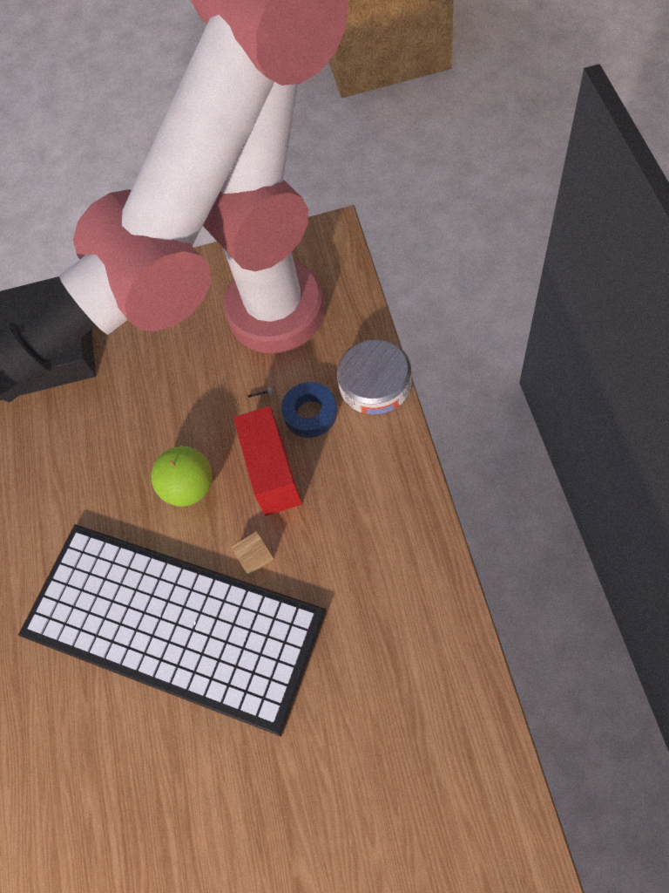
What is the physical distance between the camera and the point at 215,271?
1022 mm

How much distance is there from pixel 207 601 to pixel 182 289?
31.8 centimetres

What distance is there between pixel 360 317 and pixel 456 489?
667mm

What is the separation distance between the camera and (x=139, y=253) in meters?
0.705

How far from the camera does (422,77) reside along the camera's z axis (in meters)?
2.045

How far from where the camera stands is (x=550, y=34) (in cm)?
206.1

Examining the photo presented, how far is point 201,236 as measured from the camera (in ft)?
6.229

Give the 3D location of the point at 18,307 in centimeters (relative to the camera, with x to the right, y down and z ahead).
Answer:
(-39.3, -17.3, 98.0)

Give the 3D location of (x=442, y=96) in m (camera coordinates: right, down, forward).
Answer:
(0.275, -0.893, 2.009)

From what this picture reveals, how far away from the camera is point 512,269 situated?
175.9 cm

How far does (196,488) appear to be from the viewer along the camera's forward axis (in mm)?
845

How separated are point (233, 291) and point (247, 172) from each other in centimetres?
23.5

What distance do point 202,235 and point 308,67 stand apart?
1.284 m

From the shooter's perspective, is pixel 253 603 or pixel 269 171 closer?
pixel 269 171

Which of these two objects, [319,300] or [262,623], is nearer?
[262,623]

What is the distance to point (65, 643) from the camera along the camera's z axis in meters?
0.816

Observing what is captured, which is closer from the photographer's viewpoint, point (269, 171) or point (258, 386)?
point (269, 171)

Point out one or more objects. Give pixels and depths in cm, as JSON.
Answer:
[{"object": "block", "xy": [252, 553], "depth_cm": 82.9}]
